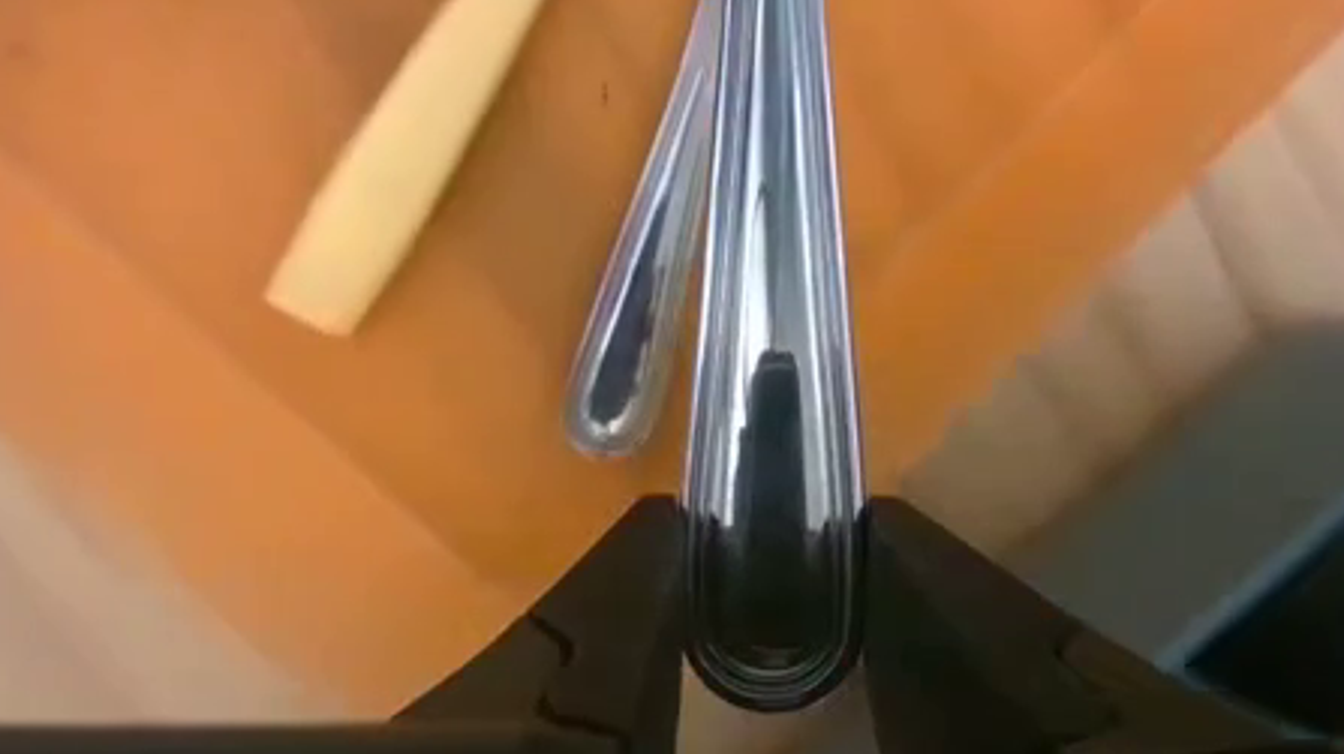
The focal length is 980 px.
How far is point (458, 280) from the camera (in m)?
0.205
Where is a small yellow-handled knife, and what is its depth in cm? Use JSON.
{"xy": [380, 190], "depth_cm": 18.7}
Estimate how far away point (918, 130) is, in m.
0.211
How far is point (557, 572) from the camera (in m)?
0.217
